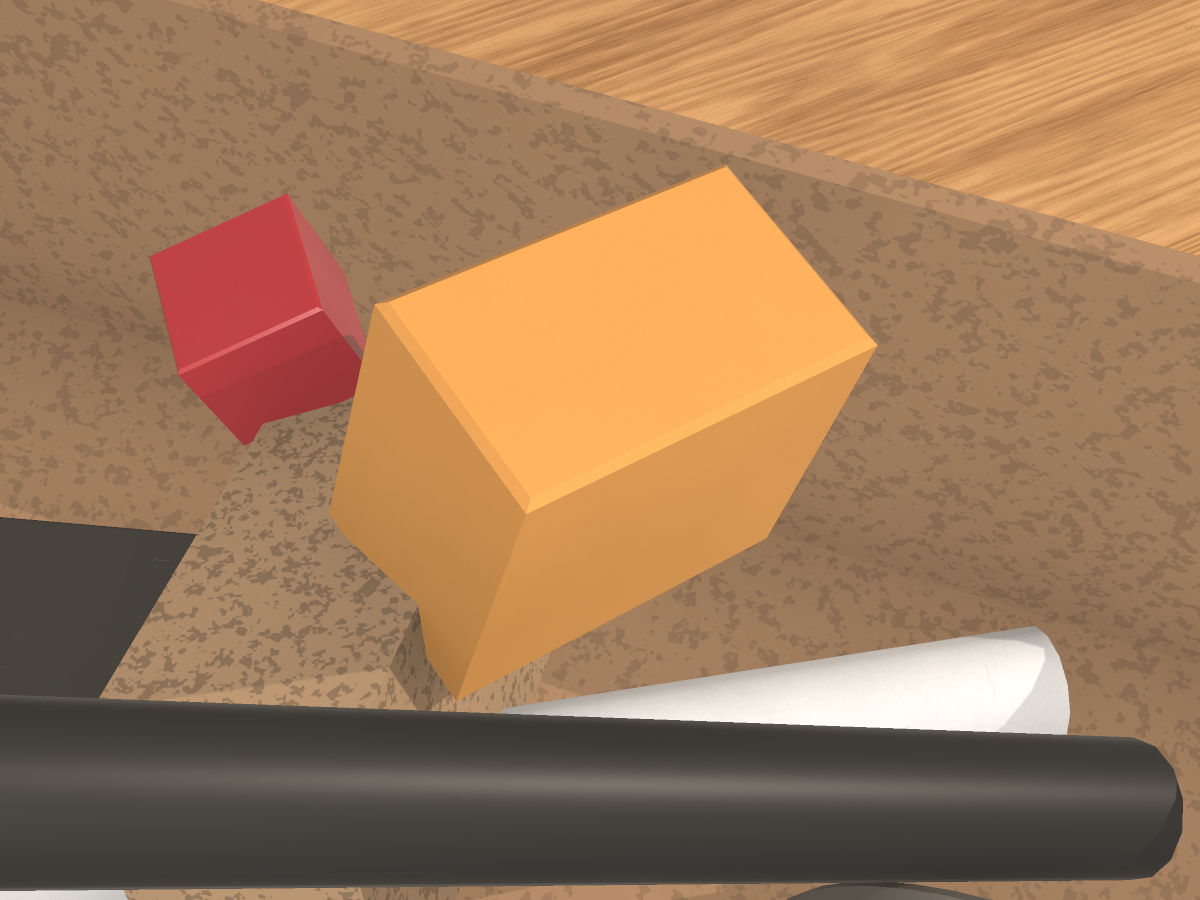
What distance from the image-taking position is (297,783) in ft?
0.850

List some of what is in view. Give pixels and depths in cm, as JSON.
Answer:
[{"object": "cube", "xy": [260, 318], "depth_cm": 33.7}]

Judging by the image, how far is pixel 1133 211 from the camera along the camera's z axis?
505 millimetres

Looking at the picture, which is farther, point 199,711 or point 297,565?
point 297,565

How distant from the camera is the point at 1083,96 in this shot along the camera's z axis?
1.731ft

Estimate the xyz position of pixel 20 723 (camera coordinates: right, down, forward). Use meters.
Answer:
(-0.073, 0.034, 0.246)

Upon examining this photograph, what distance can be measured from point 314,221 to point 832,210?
117 mm

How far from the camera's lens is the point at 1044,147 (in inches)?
20.34

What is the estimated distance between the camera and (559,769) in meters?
0.280

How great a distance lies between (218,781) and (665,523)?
8.7cm

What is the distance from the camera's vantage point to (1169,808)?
1.098 feet

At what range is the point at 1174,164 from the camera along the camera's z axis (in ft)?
1.687

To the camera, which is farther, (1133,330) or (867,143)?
(867,143)

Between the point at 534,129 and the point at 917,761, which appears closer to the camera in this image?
the point at 917,761

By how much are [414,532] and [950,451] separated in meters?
0.136

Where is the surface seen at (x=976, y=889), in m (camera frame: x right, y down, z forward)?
(0.076, 0.089, 0.396)

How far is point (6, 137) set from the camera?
0.424 metres

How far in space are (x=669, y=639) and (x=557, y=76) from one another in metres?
0.176
